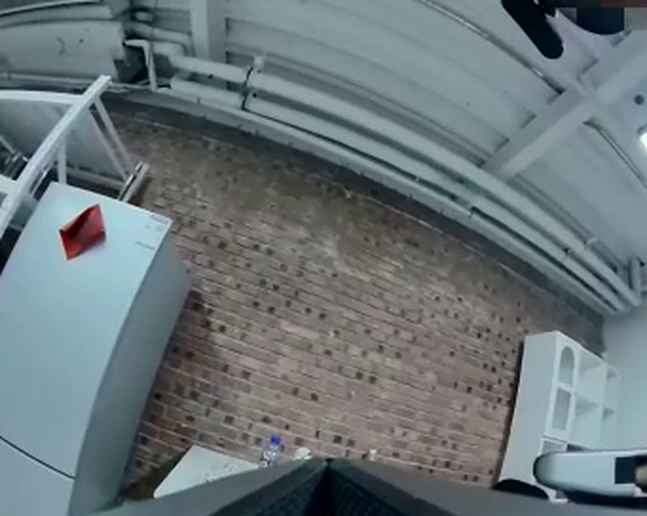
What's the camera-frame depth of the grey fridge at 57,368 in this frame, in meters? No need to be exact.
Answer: 0.6
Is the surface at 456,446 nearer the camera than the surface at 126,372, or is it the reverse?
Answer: surface at 126,372
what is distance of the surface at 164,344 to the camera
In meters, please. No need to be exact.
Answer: 1.1
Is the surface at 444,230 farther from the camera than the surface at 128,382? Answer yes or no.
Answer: yes
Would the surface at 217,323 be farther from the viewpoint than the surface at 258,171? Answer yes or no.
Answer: no
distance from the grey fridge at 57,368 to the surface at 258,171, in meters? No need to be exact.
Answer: 1.4
